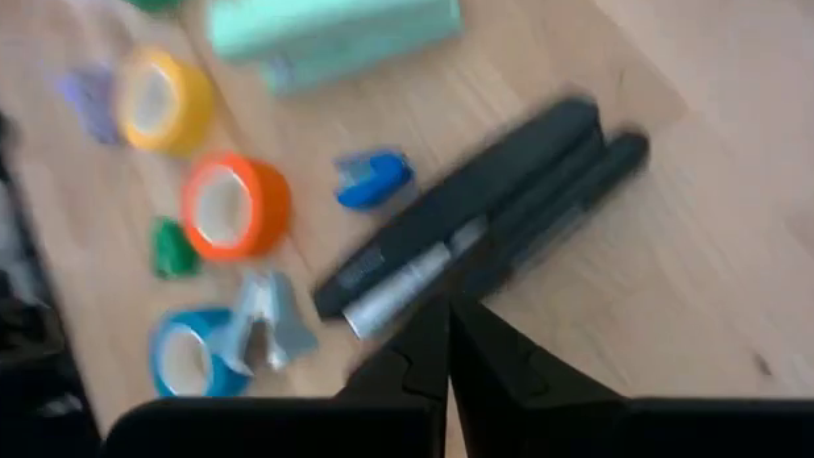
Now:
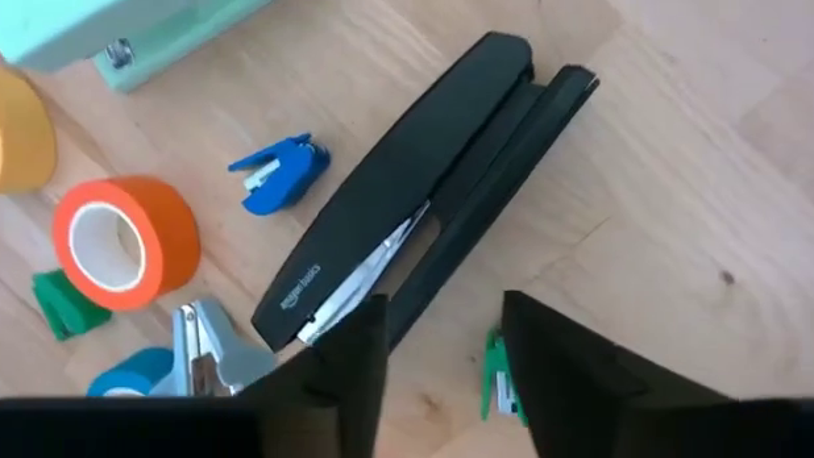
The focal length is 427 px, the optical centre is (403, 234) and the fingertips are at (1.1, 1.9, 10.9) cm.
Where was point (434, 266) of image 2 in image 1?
[480, 281]
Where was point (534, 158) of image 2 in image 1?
[580, 204]
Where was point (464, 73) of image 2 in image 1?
[540, 126]
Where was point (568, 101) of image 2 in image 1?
[617, 160]
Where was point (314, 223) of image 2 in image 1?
[386, 225]
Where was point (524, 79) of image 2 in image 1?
[588, 138]
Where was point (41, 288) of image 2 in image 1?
[159, 232]
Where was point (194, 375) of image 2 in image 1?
[251, 334]
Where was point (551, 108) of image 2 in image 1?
[602, 163]
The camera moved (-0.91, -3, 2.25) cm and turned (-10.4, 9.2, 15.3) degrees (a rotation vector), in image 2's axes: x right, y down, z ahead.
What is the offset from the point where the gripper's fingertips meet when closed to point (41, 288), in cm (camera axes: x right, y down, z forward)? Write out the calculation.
Same point in image 1: (159, 232)
Lens distortion: small
Without the rotation = (159, 232) rotated by (10.4, -9.2, -15.3) degrees = (56, 232)
Disparity in y = 232 - 288 = -56 px
Pixels from centre = 232 - 234 = -2 px
Depth = (focal length * move down - pixels from centre * move ahead) / disparity = (427 * (-3) - (-2) * 2.25) / (-56) = (-1281 - (-4.5)) / (-56) = -1276.5 / (-56) = 22.8 cm
Right of the camera ~ -19.6 cm
Down from the camera ~ 3.0 cm
Offset = (right, down, depth) - fingertips = (-19.6, 3.0, 22.8) - (1.1, 1.9, 10.9) = (-20.7, 1.1, 11.9) cm
Between the fingers? no
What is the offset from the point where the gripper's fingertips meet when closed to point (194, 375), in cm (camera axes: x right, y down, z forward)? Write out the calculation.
Same point in image 1: (251, 334)
Lens distortion: small
Without the rotation = (251, 334) rotated by (10.4, -9.2, -15.3) degrees = (200, 306)
Disparity in y = 306 - 375 = -69 px
Pixels from centre = 306 - 234 = 72 px
Depth = (focal length * move down - pixels from centre * move ahead) / disparity = (427 * (-3) - 72 * 2.25) / (-69) = (-1281 - 162) / (-69) = -1443 / (-69) = 20.9 cm
Right of the camera = (x - centre x) * depth / focal length = (194 - 403) * 20.9 / 427 = -10.2 cm
Down from the camera = (y - centre y) * depth / focal length = (375 - 234) * 20.9 / 427 = 6.9 cm
Offset = (right, down, depth) - fingertips = (-10.2, 6.9, 20.9) - (1.1, 1.9, 10.9) = (-11.3, 5.0, 10.0) cm
Between the fingers? no
